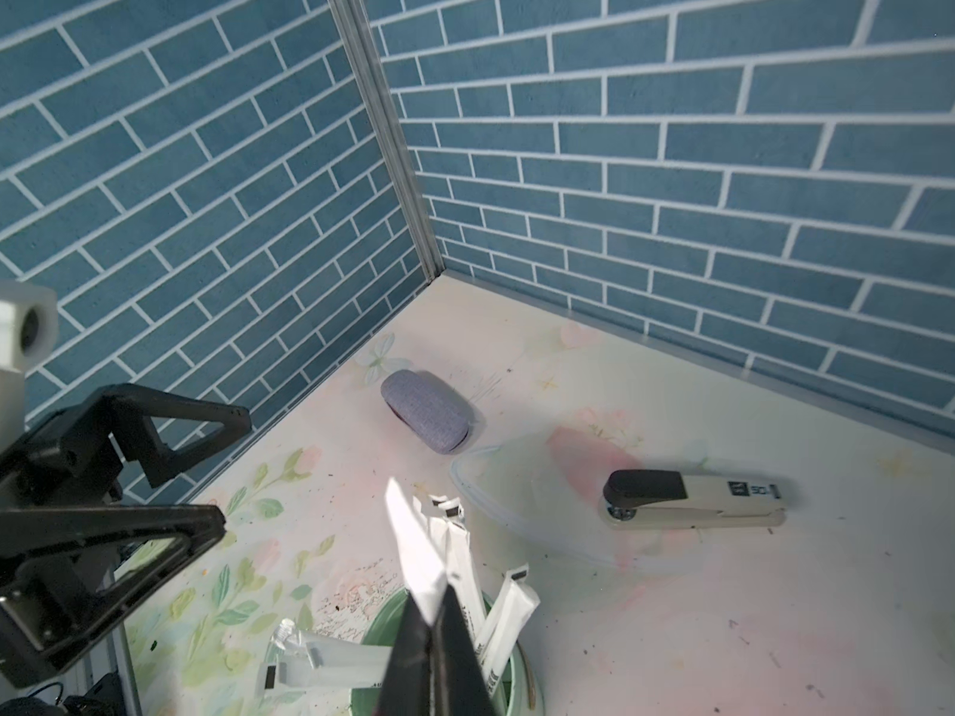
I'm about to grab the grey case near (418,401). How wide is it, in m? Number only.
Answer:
0.065
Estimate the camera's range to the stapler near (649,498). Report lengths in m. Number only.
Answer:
0.369
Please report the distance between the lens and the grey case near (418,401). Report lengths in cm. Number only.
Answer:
55.5
